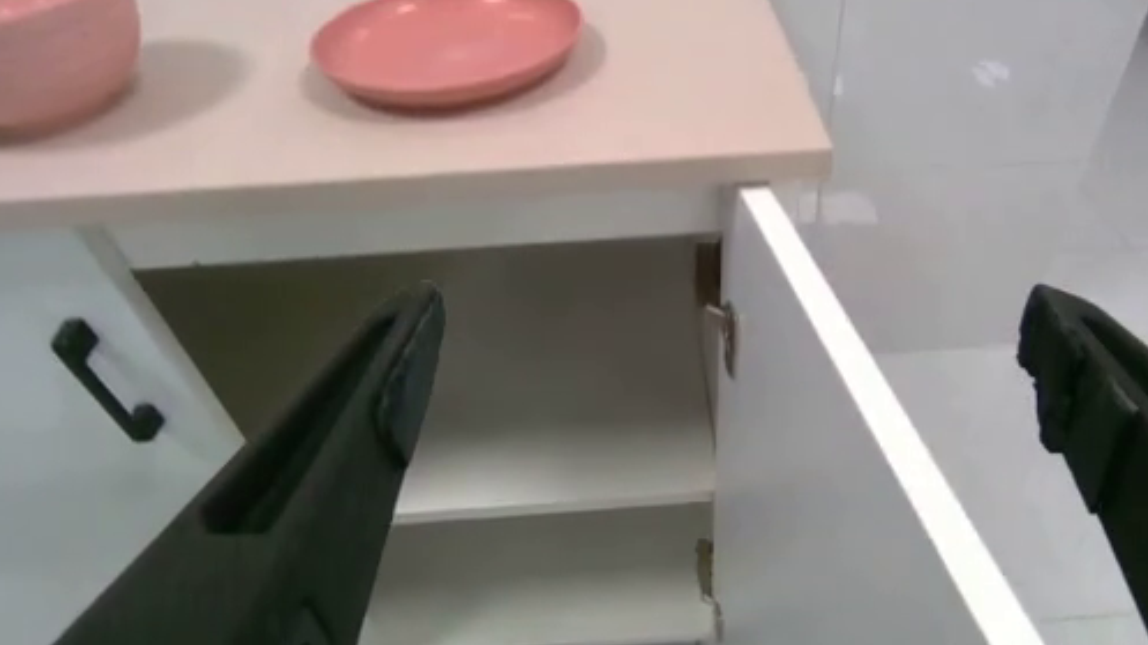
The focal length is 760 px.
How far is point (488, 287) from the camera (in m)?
0.83
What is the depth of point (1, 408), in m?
0.49
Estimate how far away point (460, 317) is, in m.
0.80
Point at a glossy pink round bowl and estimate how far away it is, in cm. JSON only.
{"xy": [45, 15], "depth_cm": 38.2}
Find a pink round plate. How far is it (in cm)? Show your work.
Position in the image: (444, 45)
Edges: (314, 63), (580, 25)
Apparent size = √((580 − 314)² + (63 − 25)²) = 269 px
Real size ≈ 16.1 cm
Distance from the camera = focal length × real size / apparent size = 760 × 16.1 / 269 = 45.5 cm
